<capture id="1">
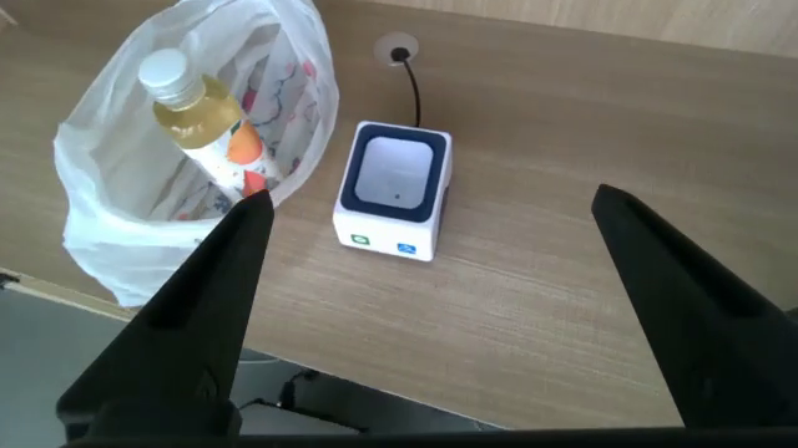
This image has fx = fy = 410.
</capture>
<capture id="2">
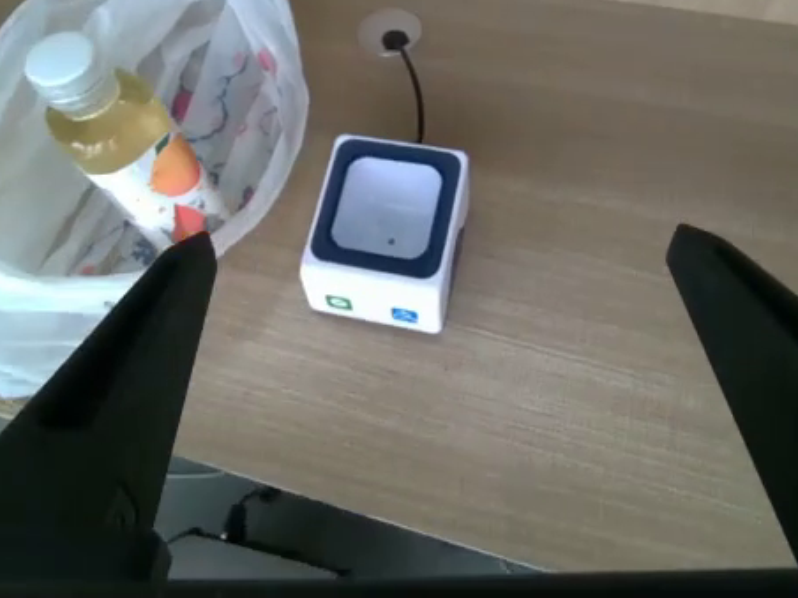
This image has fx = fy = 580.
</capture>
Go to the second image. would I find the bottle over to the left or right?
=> left
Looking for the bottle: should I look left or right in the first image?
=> left
